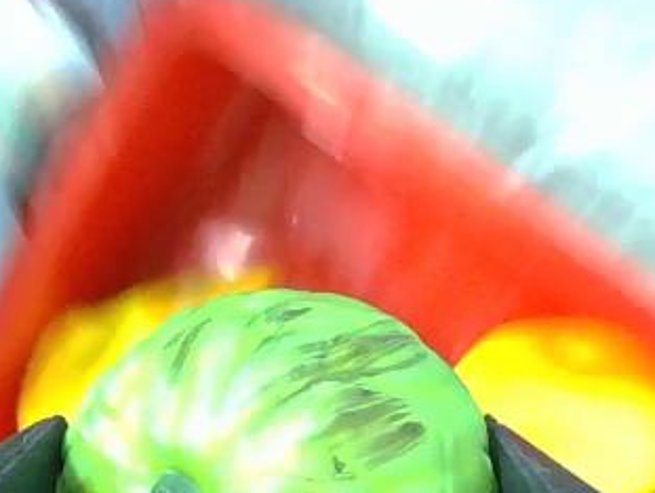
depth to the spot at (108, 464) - 0.116m.
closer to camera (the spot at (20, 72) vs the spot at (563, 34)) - The spot at (20, 72).
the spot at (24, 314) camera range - 0.282m.
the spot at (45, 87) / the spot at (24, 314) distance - 0.080m.
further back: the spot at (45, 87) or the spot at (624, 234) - The spot at (624, 234).
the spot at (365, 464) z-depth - 0.107m.
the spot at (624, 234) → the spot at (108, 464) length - 0.240m.
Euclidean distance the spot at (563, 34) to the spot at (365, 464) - 0.239m.
